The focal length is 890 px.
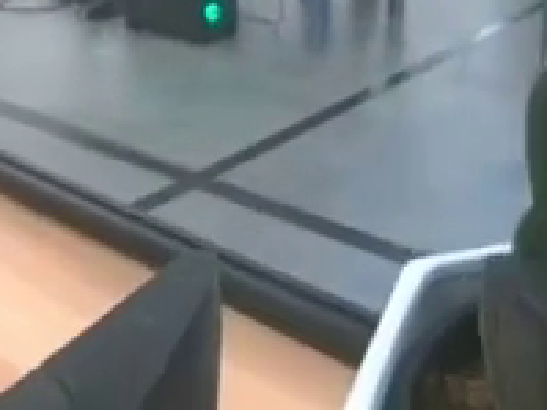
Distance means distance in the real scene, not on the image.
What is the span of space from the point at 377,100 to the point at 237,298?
2.625 metres

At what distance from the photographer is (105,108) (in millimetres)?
3091

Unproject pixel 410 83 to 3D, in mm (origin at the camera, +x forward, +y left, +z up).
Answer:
(3165, -486, 433)

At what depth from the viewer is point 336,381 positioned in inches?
16.85

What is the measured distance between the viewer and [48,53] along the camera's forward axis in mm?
3554

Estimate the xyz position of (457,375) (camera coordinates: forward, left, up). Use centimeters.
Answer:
(23.4, -4.8, -4.4)

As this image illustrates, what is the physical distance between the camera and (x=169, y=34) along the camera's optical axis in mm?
3729

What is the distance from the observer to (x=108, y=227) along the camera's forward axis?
0.546 meters

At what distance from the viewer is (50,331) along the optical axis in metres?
0.473

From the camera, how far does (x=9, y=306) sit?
0.496 metres

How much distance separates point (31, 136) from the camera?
2.879 m

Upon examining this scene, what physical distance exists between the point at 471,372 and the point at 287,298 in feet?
0.756

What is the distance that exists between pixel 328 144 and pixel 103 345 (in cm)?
267.3

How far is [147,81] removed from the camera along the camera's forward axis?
3.325m

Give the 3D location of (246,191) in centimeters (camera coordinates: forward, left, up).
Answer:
(249.1, 7.8, 4.1)
